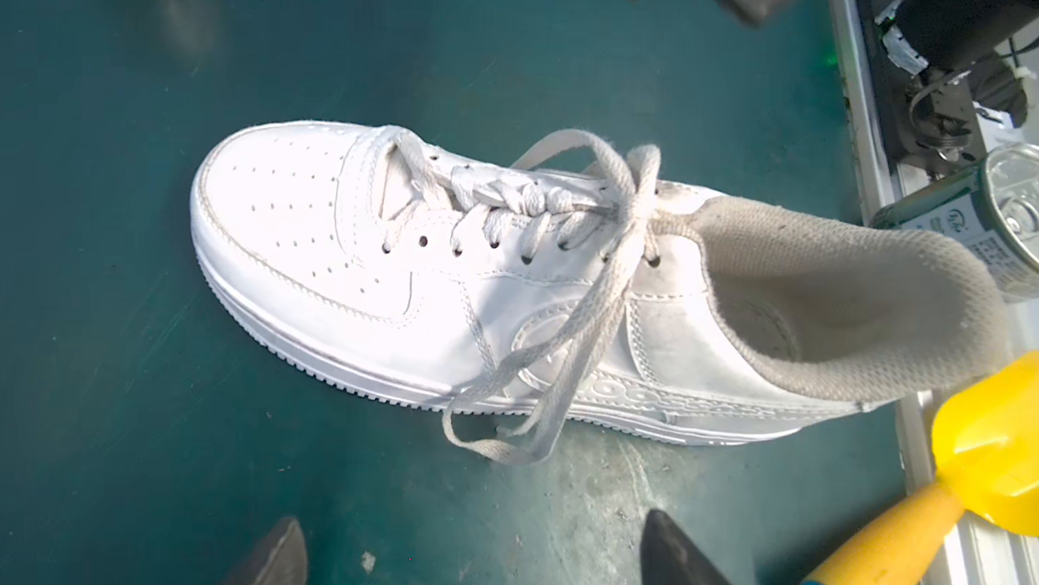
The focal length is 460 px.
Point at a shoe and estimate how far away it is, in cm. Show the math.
Pixel: (673, 312)
Endpoints: (210, 285), (1003, 310)
Size in the image = √((1003 − 210)² + (310 − 285)²) = 793 px
Physical size ≈ 26.5 cm
Depth = focal length × physical size / size in the image = 460 × 26.5 / 793 = 15.4 cm
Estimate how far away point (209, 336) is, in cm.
20.2
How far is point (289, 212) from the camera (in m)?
0.172
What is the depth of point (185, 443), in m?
0.187
